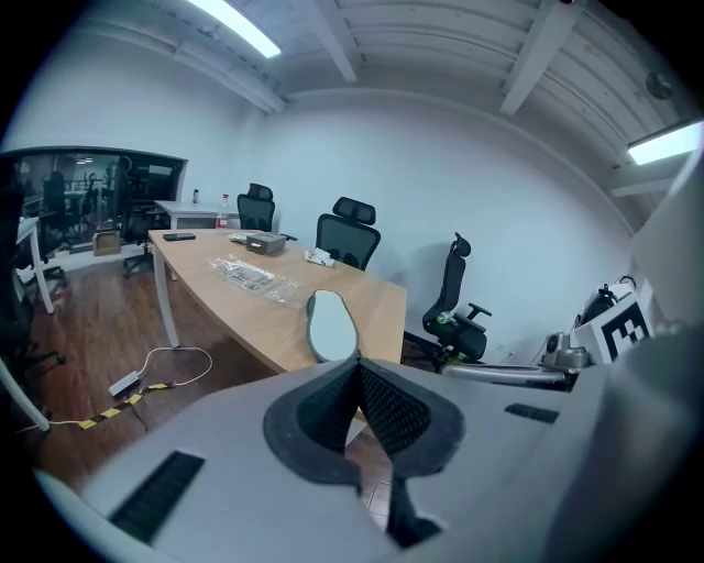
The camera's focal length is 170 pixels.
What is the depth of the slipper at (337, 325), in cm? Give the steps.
Physical size: about 10.8 cm
Endpoints: (306, 327), (355, 324)
Size in pixels = sqrt((355 - 306)^2 + (327 - 324)^2) = 49 px
Depth = focal length * physical size / size in pixels = 170 * 10.8 / 49 = 37.5 cm
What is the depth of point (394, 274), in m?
1.71
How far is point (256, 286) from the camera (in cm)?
45.1
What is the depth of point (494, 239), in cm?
133.1
